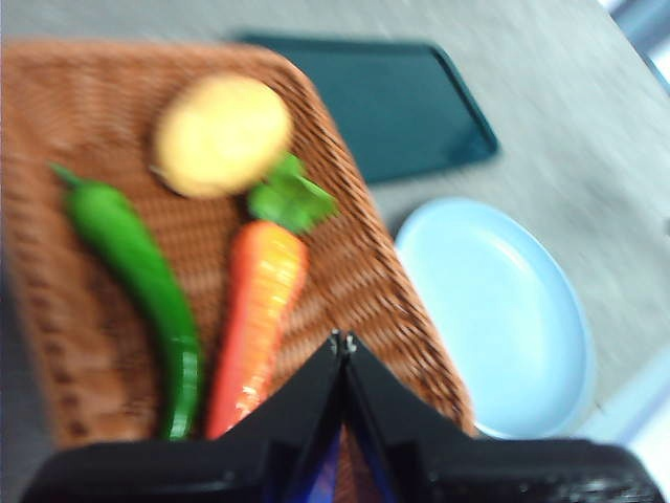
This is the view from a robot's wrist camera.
**As the gripper's camera sees it, which way, up or down, to aim at the brown wicker basket near (x=82, y=102)?
1. down 2. up**
2. up

**Fingertips to the green pepper near (x=106, y=220): how far?
1. 17.5 cm 2. 4.1 cm 3. 10.7 cm 4. 6.6 cm**
1. 17.5 cm

**Is the green vegetable near (x=287, y=199) less than 11 cm away from the gripper tips or not?
1. Yes 2. No**
2. No

